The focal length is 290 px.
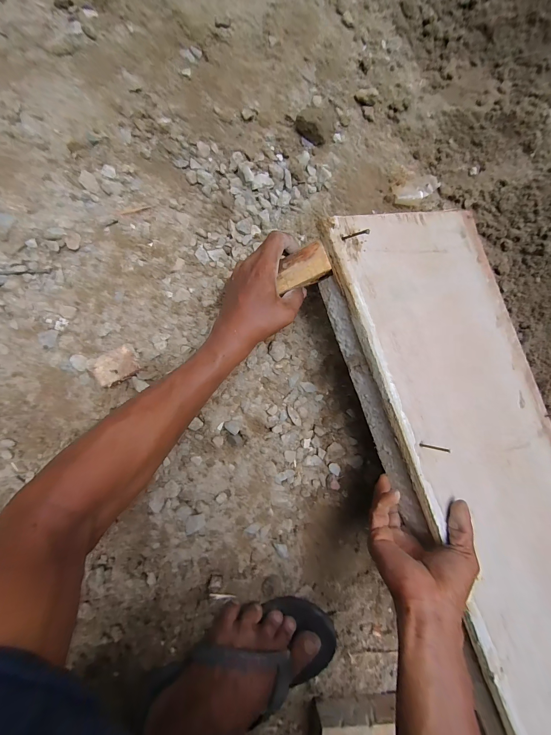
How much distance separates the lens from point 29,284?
391 millimetres

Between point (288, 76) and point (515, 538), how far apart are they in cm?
76.0

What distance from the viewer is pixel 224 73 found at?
465 millimetres

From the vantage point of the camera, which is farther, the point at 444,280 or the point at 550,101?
the point at 550,101

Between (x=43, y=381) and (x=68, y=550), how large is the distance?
0.950 feet

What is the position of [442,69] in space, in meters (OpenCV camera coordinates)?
(0.289, -0.517, 0.504)

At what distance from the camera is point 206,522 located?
1.233 feet

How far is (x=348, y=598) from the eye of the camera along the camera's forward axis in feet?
1.320

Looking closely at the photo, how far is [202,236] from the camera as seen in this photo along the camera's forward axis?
1.393 feet

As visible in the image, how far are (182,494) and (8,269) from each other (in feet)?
1.247

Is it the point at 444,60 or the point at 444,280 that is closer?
the point at 444,280

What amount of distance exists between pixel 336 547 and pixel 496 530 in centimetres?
19.9

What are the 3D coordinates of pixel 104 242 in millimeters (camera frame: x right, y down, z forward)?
(-237, -174, 403)

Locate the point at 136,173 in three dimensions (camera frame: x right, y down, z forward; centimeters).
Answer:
(-21.8, -30.4, 45.6)

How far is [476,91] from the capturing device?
49.6 centimetres

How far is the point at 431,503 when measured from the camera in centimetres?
30.9

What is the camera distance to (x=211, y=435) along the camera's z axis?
15.01 inches

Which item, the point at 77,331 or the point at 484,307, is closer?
the point at 77,331

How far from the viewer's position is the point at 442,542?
1.004 ft

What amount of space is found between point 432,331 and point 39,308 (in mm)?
514

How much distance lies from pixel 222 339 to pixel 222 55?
1.645 ft
